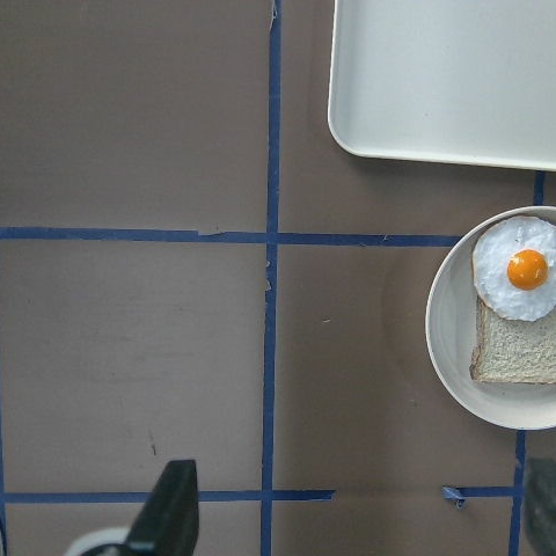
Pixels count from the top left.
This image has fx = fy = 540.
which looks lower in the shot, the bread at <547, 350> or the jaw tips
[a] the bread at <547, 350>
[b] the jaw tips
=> b
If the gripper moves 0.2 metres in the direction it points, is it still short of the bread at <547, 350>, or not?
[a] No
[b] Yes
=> b
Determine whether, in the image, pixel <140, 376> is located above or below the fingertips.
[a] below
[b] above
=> b
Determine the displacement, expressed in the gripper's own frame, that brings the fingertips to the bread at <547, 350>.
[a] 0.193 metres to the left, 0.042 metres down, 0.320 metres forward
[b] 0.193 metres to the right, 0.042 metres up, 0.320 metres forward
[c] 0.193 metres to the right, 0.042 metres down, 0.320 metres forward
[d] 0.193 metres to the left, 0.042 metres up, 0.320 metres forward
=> c
